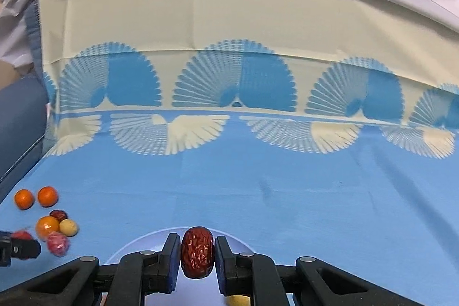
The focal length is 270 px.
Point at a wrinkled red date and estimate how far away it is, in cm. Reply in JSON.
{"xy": [197, 253], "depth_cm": 13.1}
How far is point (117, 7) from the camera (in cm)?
52.3
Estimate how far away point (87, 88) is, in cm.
60.3
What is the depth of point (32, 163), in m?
0.55
